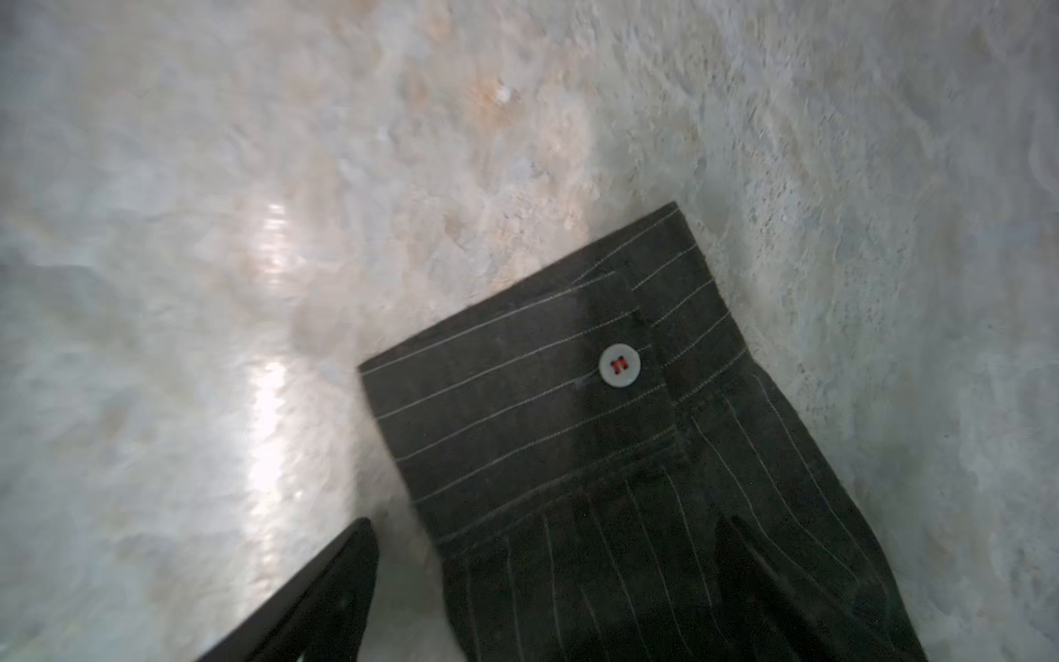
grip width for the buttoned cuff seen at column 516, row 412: 2.3 in
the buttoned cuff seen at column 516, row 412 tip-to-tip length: 4.2 in
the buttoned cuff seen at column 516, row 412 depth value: 4.1 in
